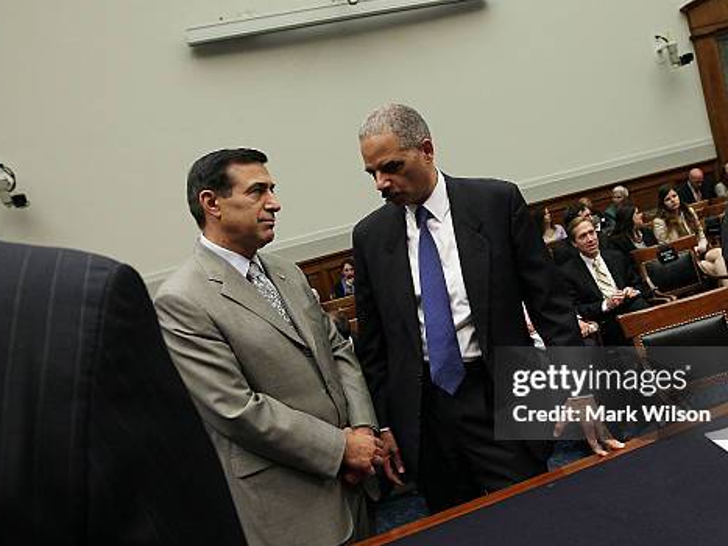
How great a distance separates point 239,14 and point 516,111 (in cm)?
364

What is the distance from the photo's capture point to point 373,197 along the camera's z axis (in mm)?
9155

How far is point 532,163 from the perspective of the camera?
9605 millimetres

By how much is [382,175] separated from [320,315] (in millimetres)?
462

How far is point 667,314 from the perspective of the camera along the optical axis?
2.61 m

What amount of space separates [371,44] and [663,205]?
4.01 metres

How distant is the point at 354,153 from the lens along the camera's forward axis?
9011 mm

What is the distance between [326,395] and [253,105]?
23.6 feet

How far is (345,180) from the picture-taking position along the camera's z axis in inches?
357

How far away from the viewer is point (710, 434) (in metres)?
1.67

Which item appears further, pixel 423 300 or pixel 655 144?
pixel 655 144

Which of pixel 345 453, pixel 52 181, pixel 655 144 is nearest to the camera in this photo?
pixel 345 453

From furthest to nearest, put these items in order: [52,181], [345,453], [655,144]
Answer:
[655,144]
[52,181]
[345,453]

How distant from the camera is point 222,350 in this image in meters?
1.88

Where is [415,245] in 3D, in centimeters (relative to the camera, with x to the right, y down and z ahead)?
(15, -8, 218)

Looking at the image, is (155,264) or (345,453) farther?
(155,264)

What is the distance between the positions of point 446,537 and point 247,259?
38.4 inches

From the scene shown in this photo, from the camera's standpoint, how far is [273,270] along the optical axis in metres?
2.17

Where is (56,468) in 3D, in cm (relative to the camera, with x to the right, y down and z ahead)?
(-20, 13, 49)

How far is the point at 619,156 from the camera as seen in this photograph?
9.84m

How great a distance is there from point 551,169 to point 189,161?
15.1 feet

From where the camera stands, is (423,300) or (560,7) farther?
(560,7)

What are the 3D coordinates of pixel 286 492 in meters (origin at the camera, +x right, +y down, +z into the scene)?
(-0.20, 0.56, 1.90)
